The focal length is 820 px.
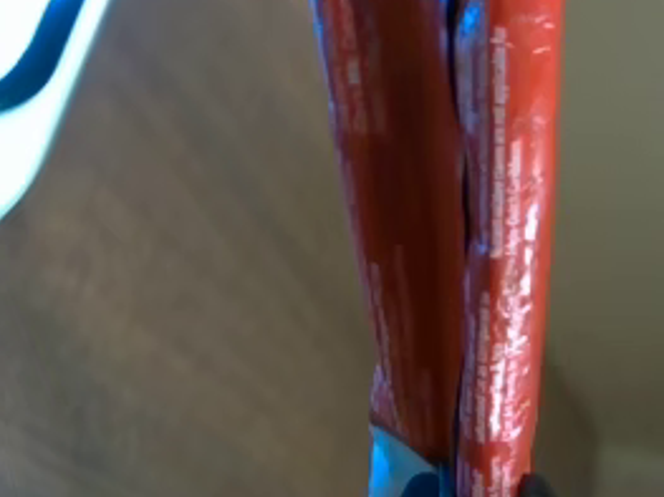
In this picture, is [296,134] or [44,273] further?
[296,134]

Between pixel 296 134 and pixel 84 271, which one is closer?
pixel 84 271

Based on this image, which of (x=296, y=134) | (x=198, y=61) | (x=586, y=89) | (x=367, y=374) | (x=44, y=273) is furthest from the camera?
(x=586, y=89)

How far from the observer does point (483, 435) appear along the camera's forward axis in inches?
3.20

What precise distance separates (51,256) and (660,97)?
0.269 m

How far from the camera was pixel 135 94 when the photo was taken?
226 mm

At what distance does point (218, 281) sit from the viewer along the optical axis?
10.18 inches

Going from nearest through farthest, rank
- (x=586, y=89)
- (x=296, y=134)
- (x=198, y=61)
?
(x=198, y=61) < (x=296, y=134) < (x=586, y=89)

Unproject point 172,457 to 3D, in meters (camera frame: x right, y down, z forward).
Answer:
(-0.043, 0.059, 0.245)

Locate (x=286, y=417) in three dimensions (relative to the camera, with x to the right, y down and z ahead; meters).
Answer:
(-0.014, 0.058, 0.292)

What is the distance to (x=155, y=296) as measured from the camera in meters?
0.236

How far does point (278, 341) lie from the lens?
285mm

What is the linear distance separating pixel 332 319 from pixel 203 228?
0.261 feet

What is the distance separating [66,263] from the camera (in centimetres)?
21.1

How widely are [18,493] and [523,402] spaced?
15.6 cm

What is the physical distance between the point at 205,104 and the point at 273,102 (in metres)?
0.034

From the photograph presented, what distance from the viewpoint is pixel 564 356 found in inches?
23.39

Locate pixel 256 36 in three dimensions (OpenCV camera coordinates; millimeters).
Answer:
(-23, -68, 266)

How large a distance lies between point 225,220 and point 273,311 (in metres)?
0.040

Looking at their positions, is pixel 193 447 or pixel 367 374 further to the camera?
pixel 367 374

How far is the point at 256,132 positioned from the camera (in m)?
0.270

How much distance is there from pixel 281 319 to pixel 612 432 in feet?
1.644

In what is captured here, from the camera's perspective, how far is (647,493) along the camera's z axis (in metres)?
0.699
